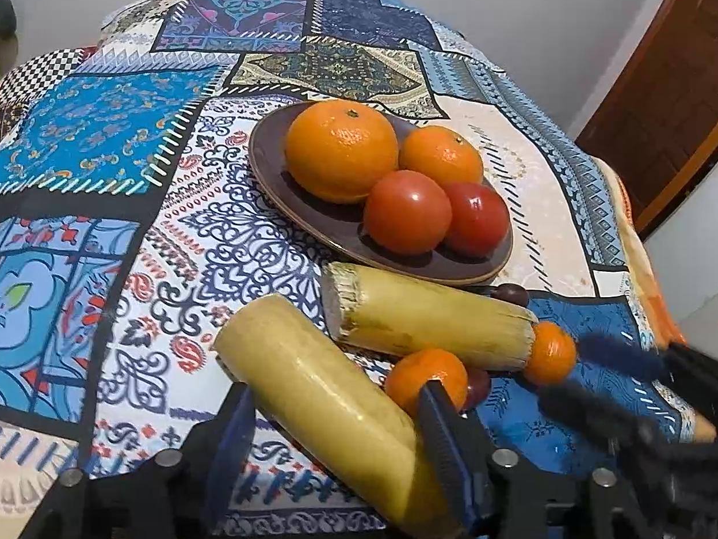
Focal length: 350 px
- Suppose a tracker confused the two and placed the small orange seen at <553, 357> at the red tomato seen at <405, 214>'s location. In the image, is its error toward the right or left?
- Left.
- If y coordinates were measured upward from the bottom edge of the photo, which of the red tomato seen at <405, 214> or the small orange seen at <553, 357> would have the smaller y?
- The small orange.
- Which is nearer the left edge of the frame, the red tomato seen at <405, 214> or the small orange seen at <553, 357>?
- The red tomato.
